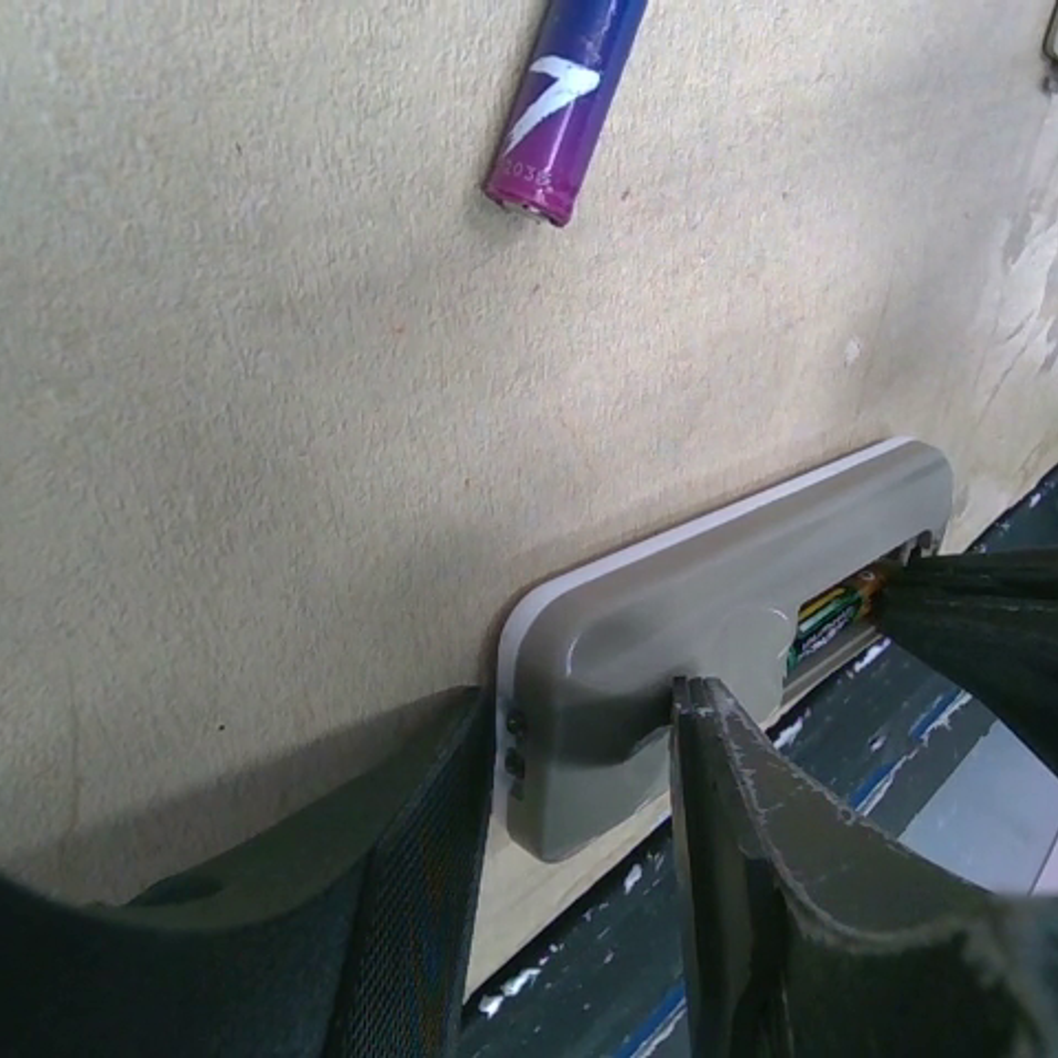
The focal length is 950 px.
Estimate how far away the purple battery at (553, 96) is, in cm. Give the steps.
True span ≈ 1.0 cm
Edges: (520, 84), (605, 115)
Span in the image = √((605 - 520)² + (115 - 84)²) = 90 px
Distance from the camera = focal length × true span / span in the image = 950 × 1.0 / 90 = 10.6 cm
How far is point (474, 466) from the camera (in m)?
0.13
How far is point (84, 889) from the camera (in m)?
0.11
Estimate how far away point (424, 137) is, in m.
0.10
